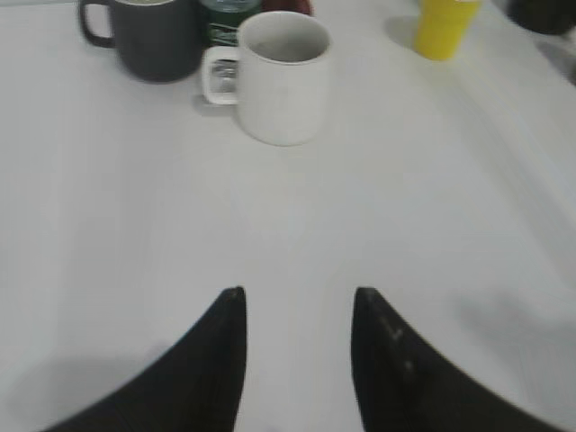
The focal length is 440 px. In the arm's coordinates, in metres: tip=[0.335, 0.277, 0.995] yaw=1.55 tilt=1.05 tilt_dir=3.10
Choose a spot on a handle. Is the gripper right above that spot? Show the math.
Handle: pixel (217, 53)
Going straight down, the gripper lands: below the picture
Gap right in the picture ≈ -0.063 m
Gap up in the picture ≈ 0.284 m
Picture right, in the arm's axes = (cos(yaw), sin(yaw)) = (cos(1.55), sin(1.55)) = (0.021, 1.000)
Picture up, in the arm's axes = (-sin(yaw), cos(yaw)) = (-1.000, 0.021)
Move = gap right × picture right + gap up × picture up = -0.063 × (0.021, 1.000) + 0.284 × (-1.000, 0.021) = (-0.285, -0.057) m
New position = tip + move = (0.335, 0.277) + (-0.285, -0.057) = (0.050, 0.220) m
Distance to move = √((-0.285)² + (-0.057)²) = 0.291 m
Lined up (within 0.02 m)? 0.291 ≥ 0.02, so no
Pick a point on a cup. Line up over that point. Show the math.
Cup: pixel (283, 54)
Going straight down, the gripper lands: below the picture
Gap right in the picture ≈ -0.007 m
Gap up in the picture ≈ 0.324 m
Picture right, in the arm's axes = (cos(yaw), sin(yaw)) = (cos(1.55), sin(1.55)) = (0.021, 1.000)
Picture up, in the arm's axes = (-sin(yaw), cos(yaw)) = (-1.000, 0.021)
Move = gap right × picture right + gap up × picture up = -0.007 × (0.021, 1.000) + 0.324 × (-1.000, 0.021) = (-0.324, 0.000) m
New position = tip + move = (0.335, 0.277) + (-0.324, 0.000) = (0.011, 0.277) m
Distance to move = √((-0.324)² + 0.000²) = 0.324 m
Lined up to begin with (within 0.02 m)? 0.324 ≥ 0.02, so no
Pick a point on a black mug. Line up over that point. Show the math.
Black mug: pixel (155, 38)
Going straight down, the gripper lands: below the picture
Gap right in the picture ≈ -0.127 m
Gap up in the picture ≈ 0.330 m
Picture right, in the arm's axes = (cos(yaw), sin(yaw)) = (cos(1.55), sin(1.55)) = (0.021, 1.000)
Picture up, in the arm's axes = (-sin(yaw), cos(yaw)) = (-1.000, 0.021)
Move = gap right × picture right + gap up × picture up = -0.127 × (0.021, 1.000) + 0.330 × (-1.000, 0.021) = (-0.333, -0.120) m
New position = tip + move = (0.335, 0.277) + (-0.333, -0.120) = (0.002, 0.157) m
Distance to move = √((-0.333)² + (-0.120)²) = 0.354 m
Lined up to begin with (within 0.02 m)? 0.354 ≥ 0.02, so no
